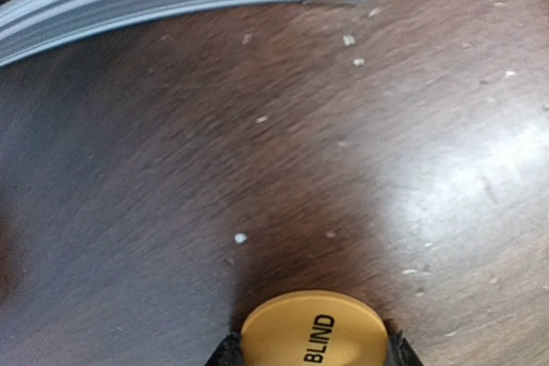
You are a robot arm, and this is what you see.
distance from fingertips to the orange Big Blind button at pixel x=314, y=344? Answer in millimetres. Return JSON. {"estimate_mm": 8}
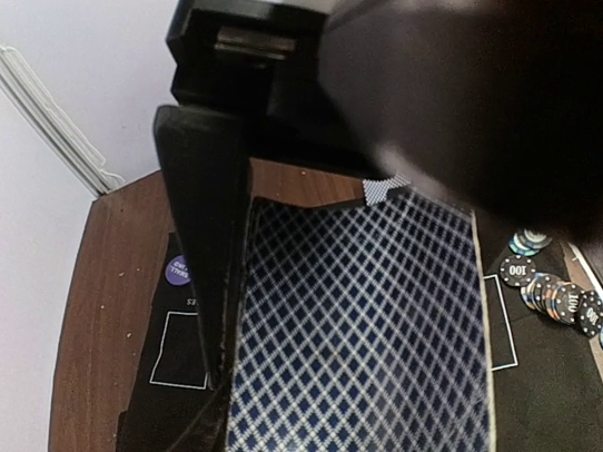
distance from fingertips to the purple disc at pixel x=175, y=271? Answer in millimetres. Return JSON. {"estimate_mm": 421}
